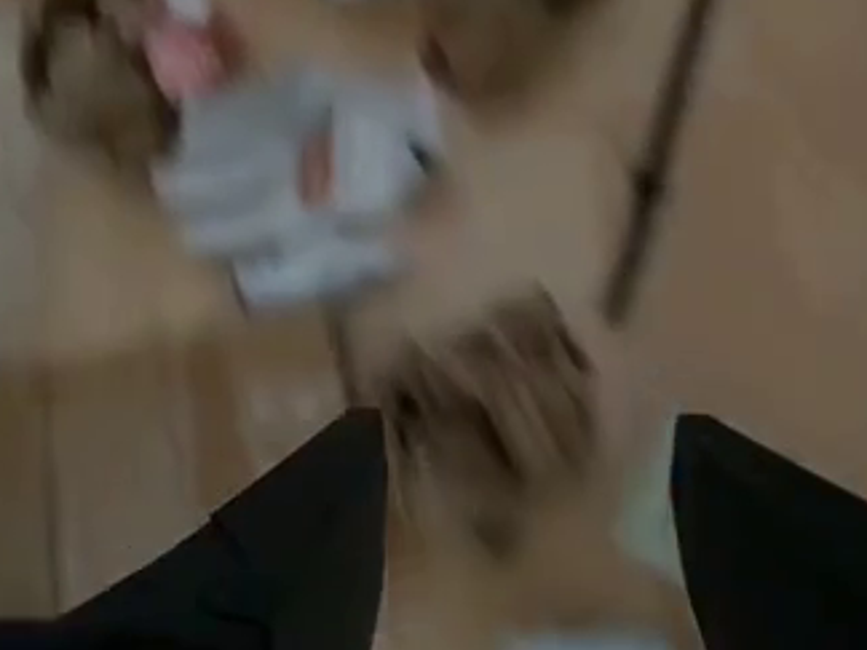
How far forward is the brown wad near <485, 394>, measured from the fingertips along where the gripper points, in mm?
Something like 81 mm.
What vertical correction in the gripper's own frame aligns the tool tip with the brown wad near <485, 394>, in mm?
Move 32 mm down.
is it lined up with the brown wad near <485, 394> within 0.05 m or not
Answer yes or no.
yes
